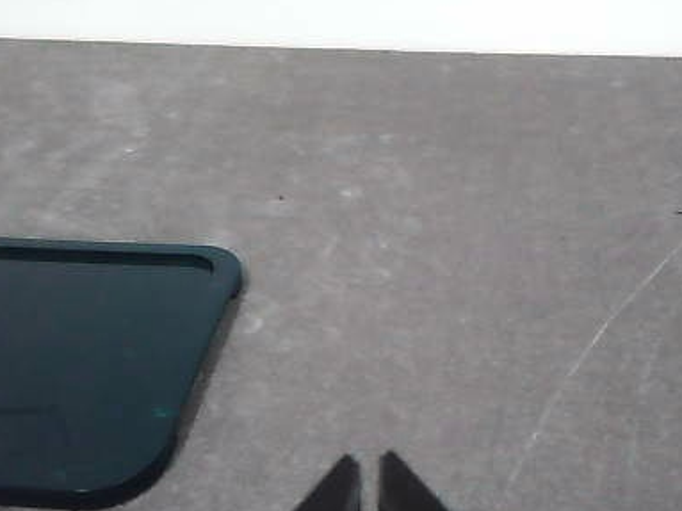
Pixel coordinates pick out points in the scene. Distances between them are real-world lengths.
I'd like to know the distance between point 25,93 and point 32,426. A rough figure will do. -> 382 mm
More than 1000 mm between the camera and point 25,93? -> nope
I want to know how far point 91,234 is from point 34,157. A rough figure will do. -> 115 mm
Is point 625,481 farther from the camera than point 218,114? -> nope
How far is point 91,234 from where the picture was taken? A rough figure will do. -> 426 mm
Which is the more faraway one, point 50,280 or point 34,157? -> point 34,157
